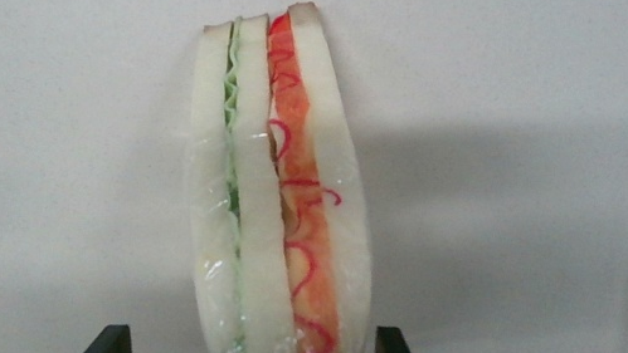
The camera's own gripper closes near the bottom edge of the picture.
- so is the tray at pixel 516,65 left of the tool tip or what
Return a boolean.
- False
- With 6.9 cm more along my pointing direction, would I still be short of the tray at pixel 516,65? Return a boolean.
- False
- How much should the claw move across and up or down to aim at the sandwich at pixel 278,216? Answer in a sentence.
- Move 0.8 cm to the right and 4.8 cm up.
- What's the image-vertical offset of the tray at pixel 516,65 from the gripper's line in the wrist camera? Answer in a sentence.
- Moving 9.4 cm up aligns it.
